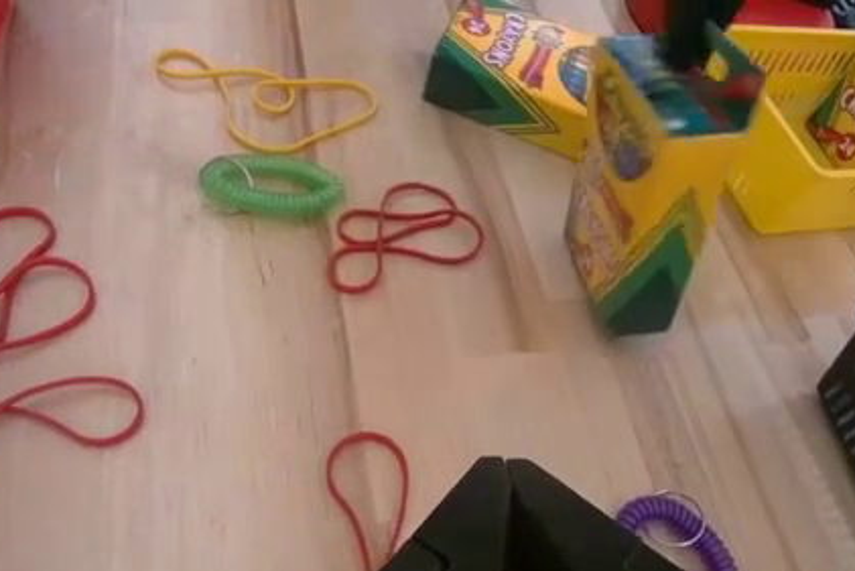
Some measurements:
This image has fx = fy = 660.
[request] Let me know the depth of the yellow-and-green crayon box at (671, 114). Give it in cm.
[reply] 22.0 cm
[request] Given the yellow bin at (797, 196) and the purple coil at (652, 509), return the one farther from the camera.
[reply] the yellow bin
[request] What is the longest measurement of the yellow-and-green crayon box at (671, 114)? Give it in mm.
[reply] 105 mm
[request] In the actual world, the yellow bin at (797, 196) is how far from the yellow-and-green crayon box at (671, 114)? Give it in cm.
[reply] 14.5 cm
